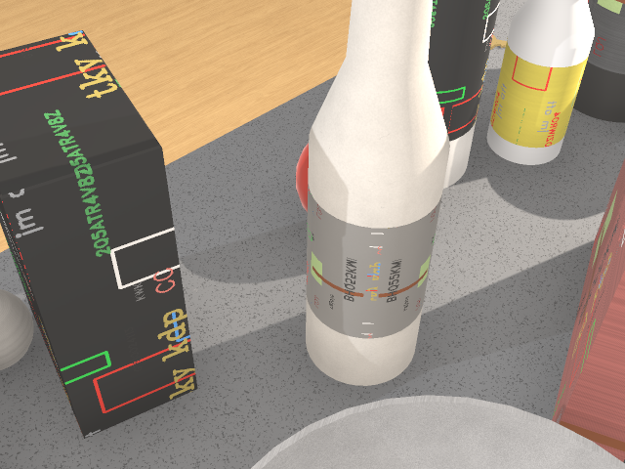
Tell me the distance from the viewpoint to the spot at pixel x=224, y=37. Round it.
About 83 in.
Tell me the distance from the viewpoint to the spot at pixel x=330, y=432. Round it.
It's 13 in away.
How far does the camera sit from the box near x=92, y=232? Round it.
12 in.
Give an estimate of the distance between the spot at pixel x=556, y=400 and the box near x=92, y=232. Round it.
About 10 in apart.
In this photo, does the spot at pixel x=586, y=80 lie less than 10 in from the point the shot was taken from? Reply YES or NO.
NO
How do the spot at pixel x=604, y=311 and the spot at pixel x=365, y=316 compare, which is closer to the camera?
The closer one is the spot at pixel x=604, y=311.
